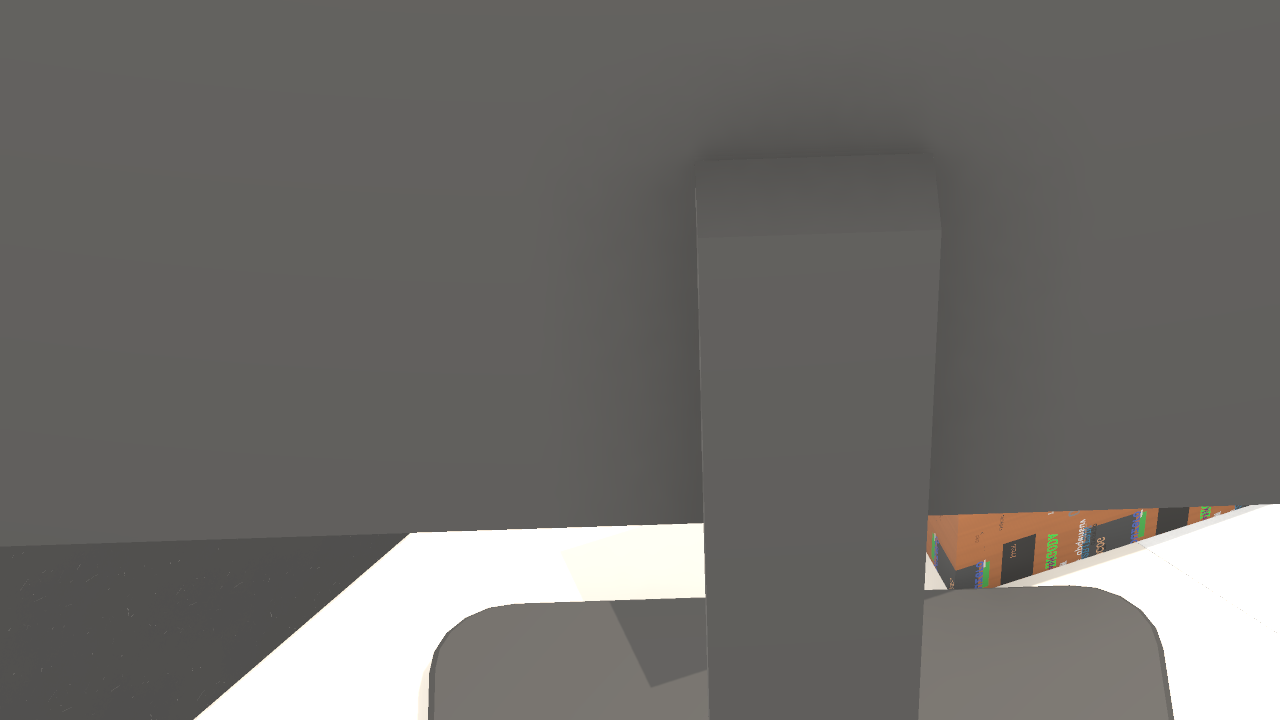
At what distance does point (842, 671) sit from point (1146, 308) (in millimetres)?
131

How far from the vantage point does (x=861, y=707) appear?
92.6 centimetres

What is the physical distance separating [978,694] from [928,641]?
0.024 m

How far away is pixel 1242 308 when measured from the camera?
33.67 inches

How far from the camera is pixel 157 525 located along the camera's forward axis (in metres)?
0.907

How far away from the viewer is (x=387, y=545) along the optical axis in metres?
1.565

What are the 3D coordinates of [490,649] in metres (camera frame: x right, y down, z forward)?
(-0.045, 0.087, 1.060)

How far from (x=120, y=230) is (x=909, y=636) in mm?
229

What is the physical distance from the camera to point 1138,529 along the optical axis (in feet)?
3.572

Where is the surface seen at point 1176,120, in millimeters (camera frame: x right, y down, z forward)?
(123, -55, 809)

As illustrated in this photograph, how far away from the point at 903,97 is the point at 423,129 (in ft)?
0.360

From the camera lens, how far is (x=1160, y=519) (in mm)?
1089

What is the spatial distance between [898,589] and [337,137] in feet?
0.628

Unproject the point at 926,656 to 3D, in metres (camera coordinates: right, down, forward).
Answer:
(0.086, 0.089, 1.054)

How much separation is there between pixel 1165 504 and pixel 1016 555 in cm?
16.9

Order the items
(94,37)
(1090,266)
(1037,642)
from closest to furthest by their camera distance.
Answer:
(94,37)
(1090,266)
(1037,642)

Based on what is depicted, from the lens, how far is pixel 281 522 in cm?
90.7

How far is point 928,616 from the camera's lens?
1.064m

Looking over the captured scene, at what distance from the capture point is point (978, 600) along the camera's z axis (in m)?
1.068

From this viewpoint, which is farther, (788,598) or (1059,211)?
(788,598)

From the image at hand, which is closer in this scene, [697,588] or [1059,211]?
[1059,211]

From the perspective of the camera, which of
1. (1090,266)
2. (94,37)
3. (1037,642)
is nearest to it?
(94,37)

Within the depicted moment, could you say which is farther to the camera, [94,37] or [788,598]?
[788,598]
